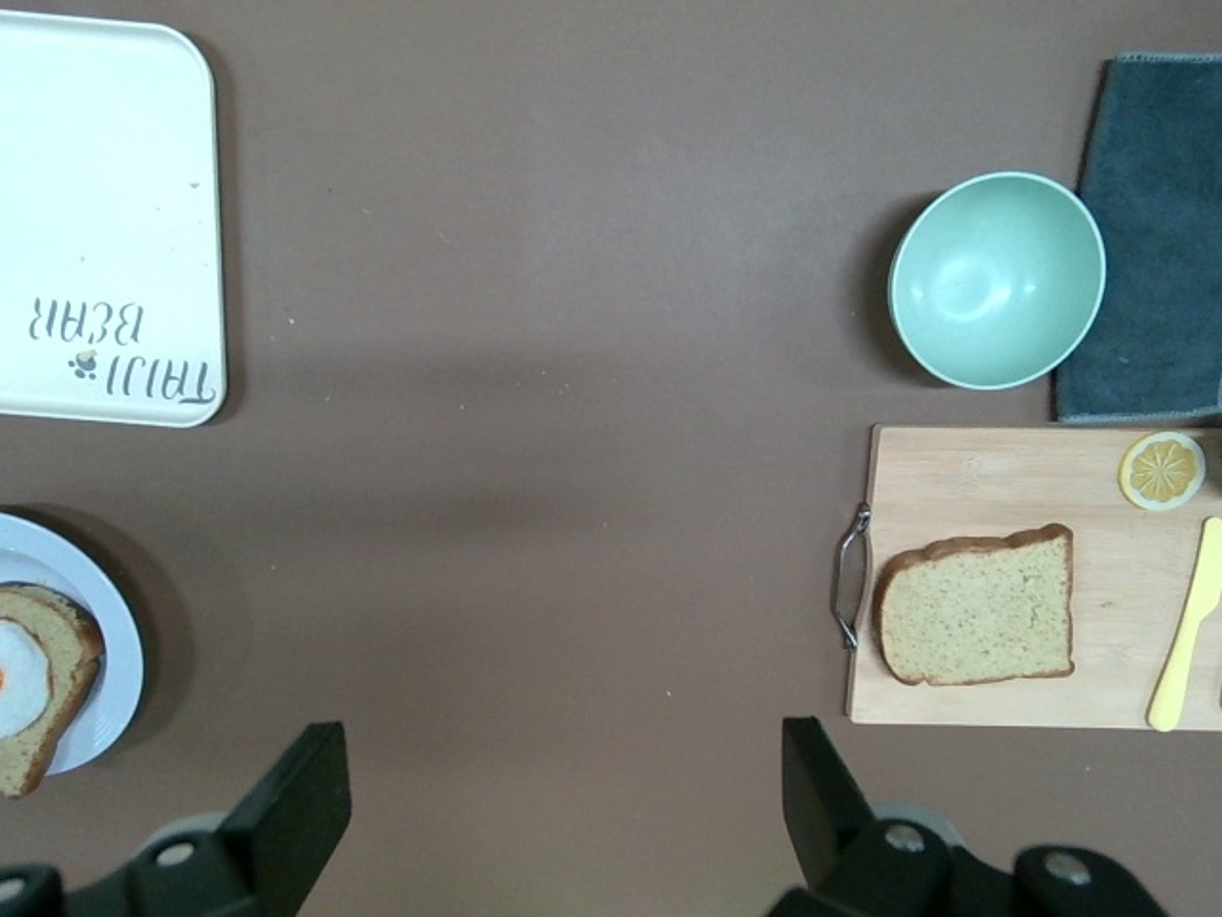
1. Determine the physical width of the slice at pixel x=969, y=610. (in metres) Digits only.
0.144
